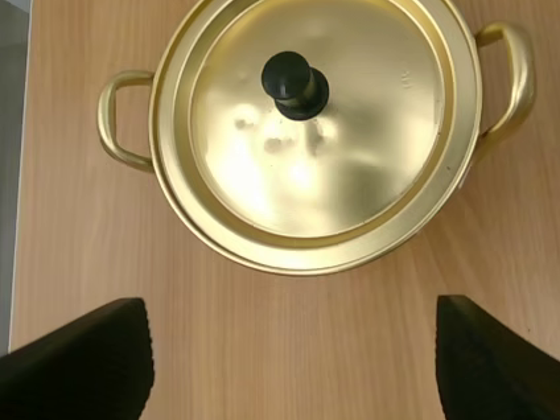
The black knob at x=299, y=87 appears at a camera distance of 22.5 centimetres.
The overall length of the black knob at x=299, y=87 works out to 3.4 centimetres.
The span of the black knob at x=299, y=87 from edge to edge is 2.4 centimetres.
